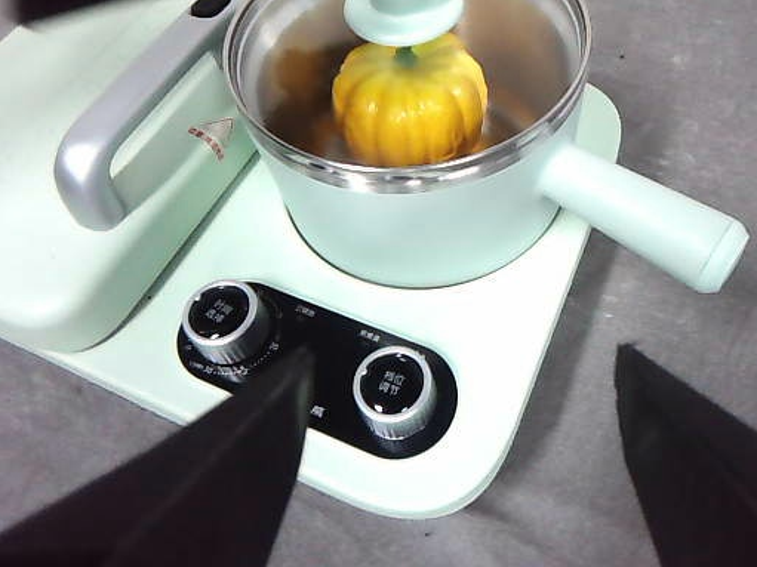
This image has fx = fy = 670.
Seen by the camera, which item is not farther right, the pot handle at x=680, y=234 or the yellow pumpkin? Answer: The yellow pumpkin
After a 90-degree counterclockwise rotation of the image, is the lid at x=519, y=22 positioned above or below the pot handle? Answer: Below
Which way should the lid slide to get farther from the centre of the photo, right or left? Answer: Right
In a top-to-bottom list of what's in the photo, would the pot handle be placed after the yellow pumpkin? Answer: Yes
